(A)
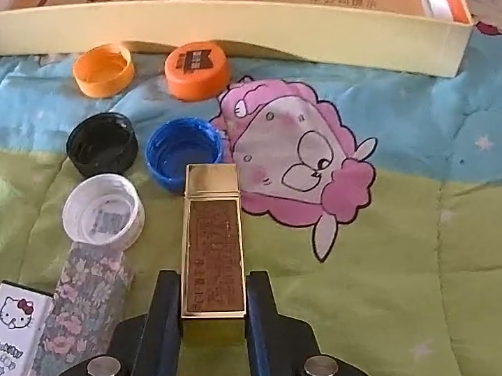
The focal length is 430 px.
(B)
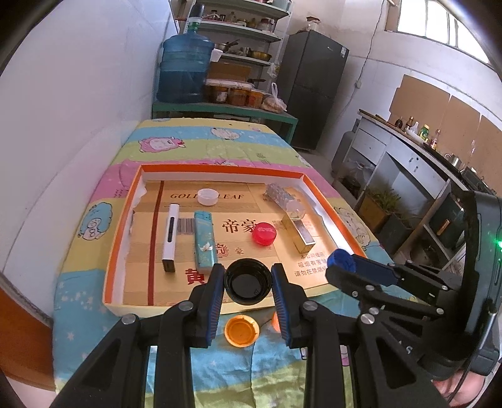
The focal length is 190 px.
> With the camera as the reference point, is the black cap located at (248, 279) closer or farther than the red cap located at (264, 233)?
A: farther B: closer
B
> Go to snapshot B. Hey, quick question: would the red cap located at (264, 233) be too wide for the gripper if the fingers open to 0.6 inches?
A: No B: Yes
B
